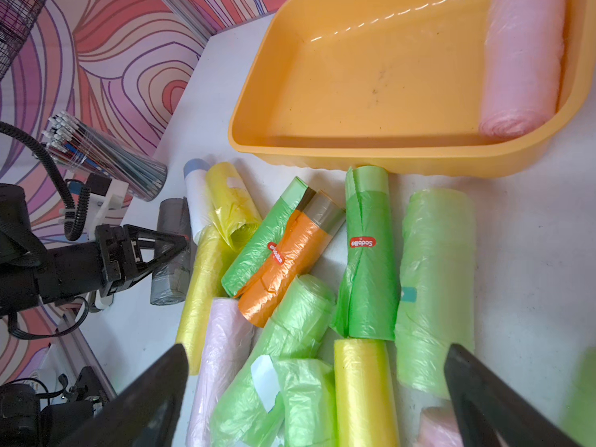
Using the gripper's own axes, the move from the fingertips to the pink roll at pixel column 527, row 11 is 18 centimetres to the right, 12 centimetres up and 21 centimetres forward.
Using the gripper's own axes, the move from the fingertips to the shallow orange-yellow plastic tray at pixel column 361, row 90 is 6 centimetres to the right, 6 centimetres up and 32 centimetres forward.
The off-center distance of the light green roll at pixel column 434, row 324 from the gripper centerline is 8 centimetres to the right.
Along the tool axis, the light green roll at pixel column 434, row 324 sits beyond the tool tip by 7 centimetres.
